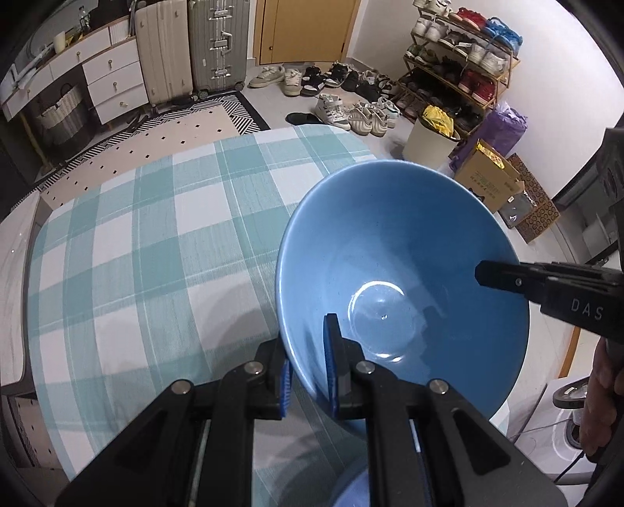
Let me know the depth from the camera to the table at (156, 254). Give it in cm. roughly 26cm
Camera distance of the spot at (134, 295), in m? roughly 0.24m
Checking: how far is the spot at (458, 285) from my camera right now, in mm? roughly 168mm
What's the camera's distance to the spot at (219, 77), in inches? roughly 43in
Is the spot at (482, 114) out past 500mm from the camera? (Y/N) Y
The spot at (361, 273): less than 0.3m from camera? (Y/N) Y
